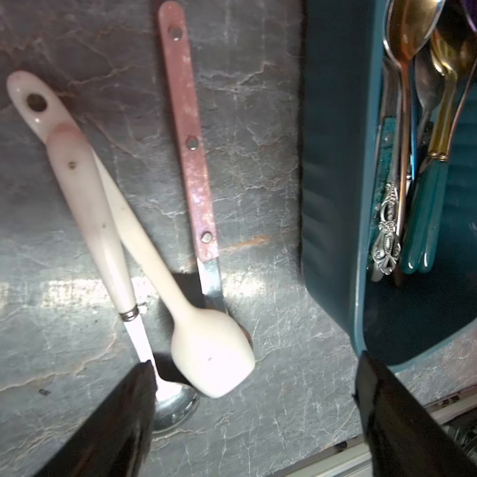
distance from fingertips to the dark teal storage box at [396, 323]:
15 centimeters
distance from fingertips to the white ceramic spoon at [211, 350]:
7 centimeters
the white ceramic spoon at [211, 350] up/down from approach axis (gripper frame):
down: 5 centimeters
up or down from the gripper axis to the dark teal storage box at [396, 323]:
down
